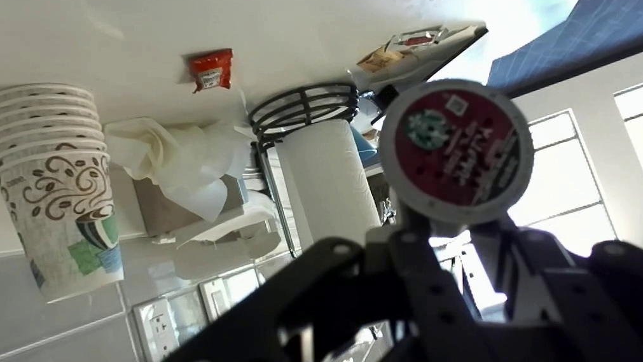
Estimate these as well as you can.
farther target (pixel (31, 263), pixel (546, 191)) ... Pixel (546, 191)
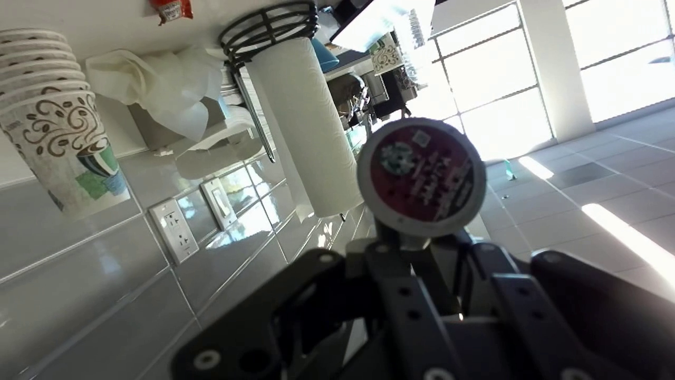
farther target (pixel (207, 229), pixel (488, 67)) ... Pixel (488, 67)
